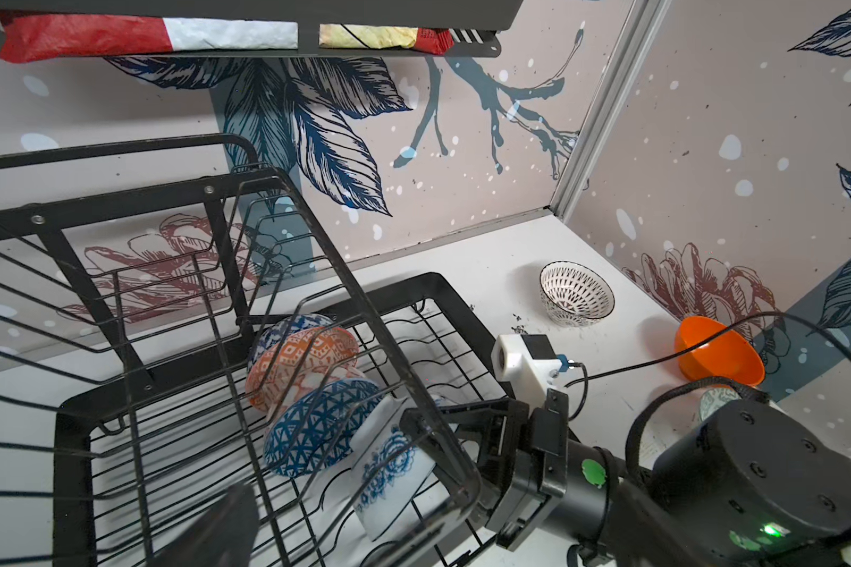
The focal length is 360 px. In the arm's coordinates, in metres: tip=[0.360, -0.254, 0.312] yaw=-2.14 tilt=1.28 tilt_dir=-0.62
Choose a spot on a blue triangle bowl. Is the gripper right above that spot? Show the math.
Blue triangle bowl: at (319, 425)
Where the gripper would land: (405, 556)
Gap right in the image ≈ -0.063 m
Gap up in the image ≈ 0.122 m
Image right, in the arm's axes = (cos(yaw), sin(yaw)) = (cos(-2.14), sin(-2.14)) = (-0.539, -0.842)
Image up, in the arm's axes = (-sin(yaw), cos(yaw)) = (0.842, -0.539)
Move = gap right · image right + gap up · image up = -0.063 · (-0.539, -0.842) + 0.122 · (0.842, -0.539) = (0.137, -0.013) m
New position = tip + move = (0.360, -0.254) + (0.137, -0.013) = (0.497, -0.267) m
Length of the move = √(0.137² + (-0.013)²) = 0.138 m
Lined up (within 0.02 m)? 0.138 ≥ 0.02, so no
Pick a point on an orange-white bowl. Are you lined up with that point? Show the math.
Orange-white bowl: at (302, 364)
Where the gripper would land: (405, 556)
Gap right in the image ≈ -0.087 m
Gap up in the image ≈ 0.168 m
Image right, in the arm's axes = (cos(yaw), sin(yaw)) = (cos(-2.14), sin(-2.14)) = (-0.539, -0.842)
Image up, in the arm's axes = (-sin(yaw), cos(yaw)) = (0.842, -0.539)
Move = gap right · image right + gap up · image up = -0.087 · (-0.539, -0.842) + 0.168 · (0.842, -0.539) = (0.188, -0.017) m
New position = tip + move = (0.360, -0.254) + (0.188, -0.017) = (0.548, -0.271) m
Length of the move = √(0.188² + (-0.017)²) = 0.189 m
Lined up (within 0.02 m)? 0.189 ≥ 0.02, so no
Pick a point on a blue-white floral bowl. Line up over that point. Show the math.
Blue-white floral bowl: at (391, 475)
Where the gripper would land: (405, 556)
Gap right in the image ≈ -0.001 m
Gap up in the image ≈ 0.063 m
Image right, in the arm's axes = (cos(yaw), sin(yaw)) = (cos(-2.14), sin(-2.14)) = (-0.539, -0.842)
Image up, in the arm's axes = (-sin(yaw), cos(yaw)) = (0.842, -0.539)
Move = gap right · image right + gap up · image up = -0.001 · (-0.539, -0.842) + 0.063 · (0.842, -0.539) = (0.054, -0.033) m
New position = tip + move = (0.360, -0.254) + (0.054, -0.033) = (0.414, -0.287) m
Length of the move = √(0.054² + (-0.033)²) = 0.063 m
Already lined up (within 0.02 m)? 0.063 ≥ 0.02, so no
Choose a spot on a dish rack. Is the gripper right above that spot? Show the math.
Dish rack: at (67, 453)
Where the gripper would land: (405, 556)
Gap right in the image ≈ -0.272 m
Gap up in the image ≈ 0.106 m
Image right, in the arm's axes = (cos(yaw), sin(yaw)) = (cos(-2.14), sin(-2.14)) = (-0.539, -0.842)
Image up, in the arm's axes = (-sin(yaw), cos(yaw)) = (0.842, -0.539)
Move = gap right · image right + gap up · image up = -0.272 · (-0.539, -0.842) + 0.106 · (0.842, -0.539) = (0.236, 0.172) m
New position = tip + move = (0.360, -0.254) + (0.236, 0.172) = (0.596, -0.082) m
Length of the move = √(0.236² + 0.172²) = 0.292 m
Lined up (within 0.02 m)? 0.292 ≥ 0.02, so no
